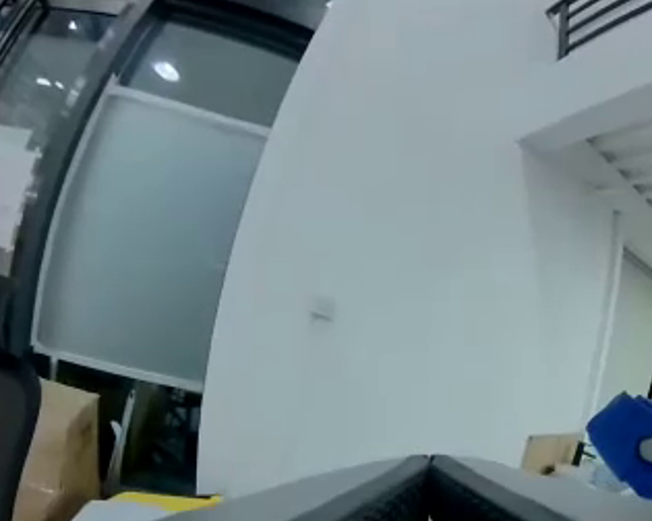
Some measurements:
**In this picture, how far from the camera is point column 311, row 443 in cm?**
Around 114.0 centimetres

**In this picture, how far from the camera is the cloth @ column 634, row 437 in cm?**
Around 16.9 centimetres

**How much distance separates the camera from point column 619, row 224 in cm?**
Around 162.9 centimetres

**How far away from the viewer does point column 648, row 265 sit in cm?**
Around 196.4 centimetres

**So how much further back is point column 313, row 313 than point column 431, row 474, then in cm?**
Around 111.4 centimetres

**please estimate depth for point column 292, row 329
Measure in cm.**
Around 117.9 centimetres

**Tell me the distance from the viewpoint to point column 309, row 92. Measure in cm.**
Around 126.1 centimetres

